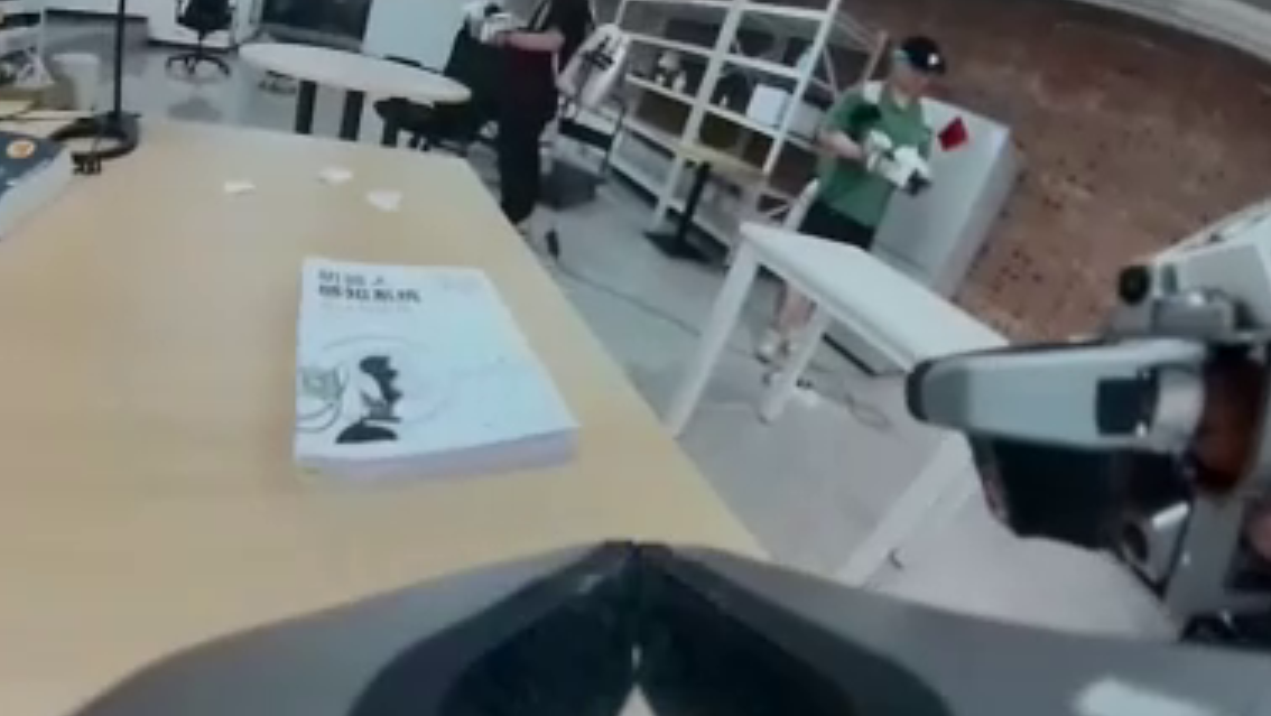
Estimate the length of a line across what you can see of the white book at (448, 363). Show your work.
Actual size ≈ 19.2 cm
Opposite edges: (297, 363), (539, 363)
Apparent size = 539 − 297 = 242 px
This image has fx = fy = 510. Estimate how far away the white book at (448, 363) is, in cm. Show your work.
Distance from the camera = focal length × actual size ÷ apparent size = 510 × 19.2 ÷ 242 = 40.5 cm
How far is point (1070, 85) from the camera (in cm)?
223.0
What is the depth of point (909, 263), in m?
2.47
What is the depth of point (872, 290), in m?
1.20
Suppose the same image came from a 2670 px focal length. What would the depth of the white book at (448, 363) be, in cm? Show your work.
Distance from the camera = focal length × actual size ÷ apparent size = 2670 × 19.2 ÷ 242 = 211.8 cm
